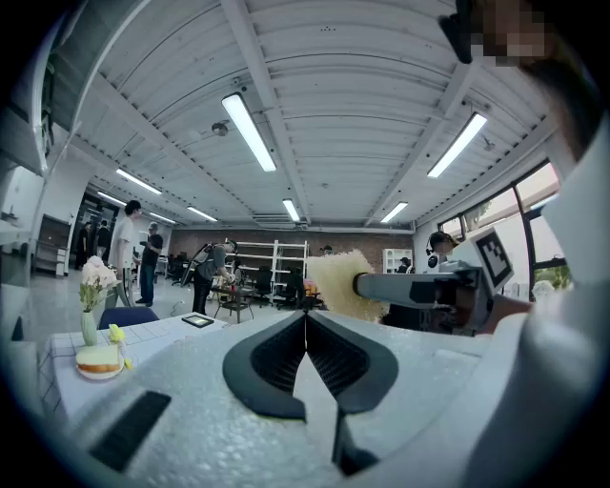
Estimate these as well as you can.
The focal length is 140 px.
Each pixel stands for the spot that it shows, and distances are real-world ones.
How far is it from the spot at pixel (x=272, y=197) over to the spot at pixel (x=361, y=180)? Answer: ~2.2 m
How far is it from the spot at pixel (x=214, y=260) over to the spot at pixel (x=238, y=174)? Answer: ~1.8 m
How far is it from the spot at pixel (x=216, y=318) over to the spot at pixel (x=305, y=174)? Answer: ~3.2 m
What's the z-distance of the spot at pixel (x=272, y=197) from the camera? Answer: ~3.6 m
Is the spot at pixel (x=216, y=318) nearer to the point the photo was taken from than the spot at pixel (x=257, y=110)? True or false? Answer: false
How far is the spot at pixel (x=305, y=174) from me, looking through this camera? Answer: ~2.7 m
